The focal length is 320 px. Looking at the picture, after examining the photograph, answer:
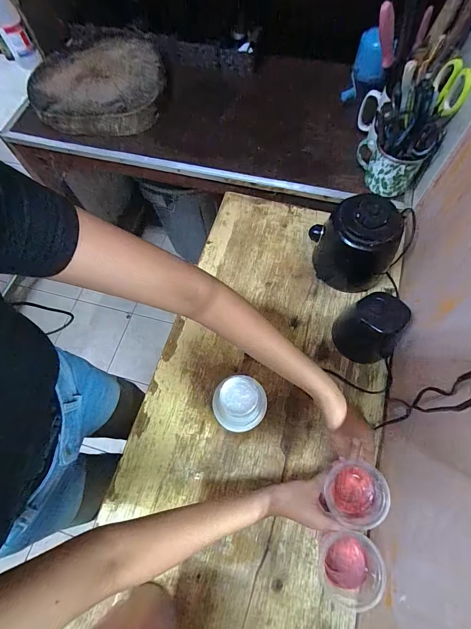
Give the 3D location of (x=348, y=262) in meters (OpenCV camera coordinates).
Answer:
(0.248, -0.114, 0.698)

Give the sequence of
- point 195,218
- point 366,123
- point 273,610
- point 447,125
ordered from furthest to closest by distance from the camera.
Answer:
point 195,218 > point 366,123 > point 447,125 > point 273,610

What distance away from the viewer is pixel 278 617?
48.0 cm

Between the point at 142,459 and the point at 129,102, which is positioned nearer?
the point at 142,459

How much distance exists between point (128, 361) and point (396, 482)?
3.784 ft

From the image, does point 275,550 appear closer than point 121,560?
No

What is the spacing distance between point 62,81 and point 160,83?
9.92 inches

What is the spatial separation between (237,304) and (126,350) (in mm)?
1143

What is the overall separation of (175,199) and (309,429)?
84.9 cm

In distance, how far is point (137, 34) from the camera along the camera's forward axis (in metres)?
0.869

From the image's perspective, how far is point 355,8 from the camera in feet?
2.284

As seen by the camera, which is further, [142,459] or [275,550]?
[142,459]

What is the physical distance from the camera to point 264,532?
0.525 metres

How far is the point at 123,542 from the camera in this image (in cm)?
36.0

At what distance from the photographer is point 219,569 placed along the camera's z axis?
0.509m

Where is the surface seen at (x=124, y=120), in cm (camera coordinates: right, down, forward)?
(-27.7, -48.3, 80.4)

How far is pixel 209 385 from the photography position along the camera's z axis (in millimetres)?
623

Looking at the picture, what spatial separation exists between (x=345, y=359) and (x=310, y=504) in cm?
28.4

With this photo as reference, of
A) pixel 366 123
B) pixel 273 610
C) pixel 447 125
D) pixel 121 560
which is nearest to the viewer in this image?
pixel 121 560

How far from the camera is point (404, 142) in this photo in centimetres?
62.3

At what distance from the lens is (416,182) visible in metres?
0.713

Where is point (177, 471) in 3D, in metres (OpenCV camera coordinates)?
(-0.103, 0.280, 0.567)

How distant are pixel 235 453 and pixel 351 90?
2.884ft
